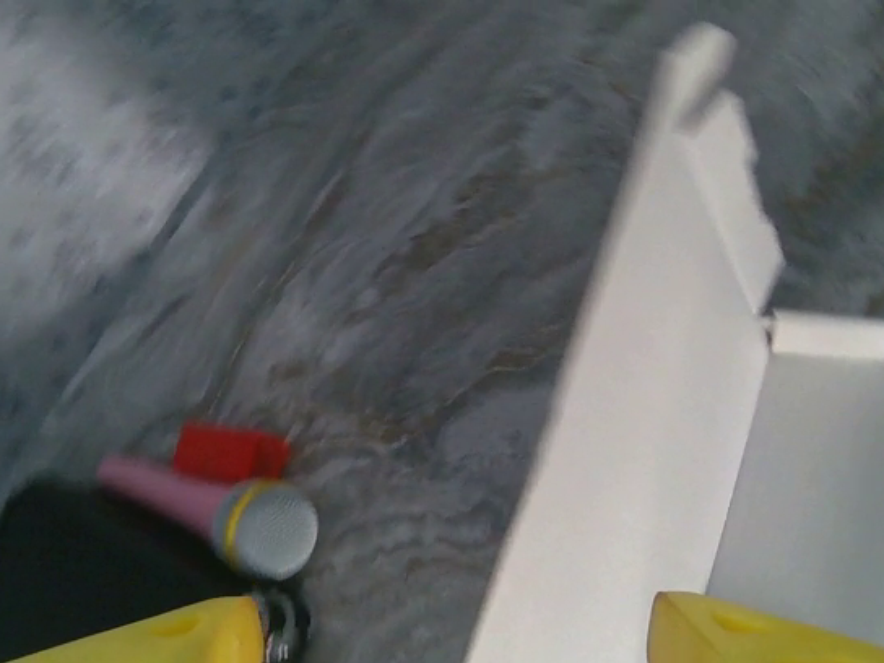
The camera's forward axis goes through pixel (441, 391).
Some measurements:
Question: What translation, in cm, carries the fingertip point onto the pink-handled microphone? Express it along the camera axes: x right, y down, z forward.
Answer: -9.5, 3.3, 23.4

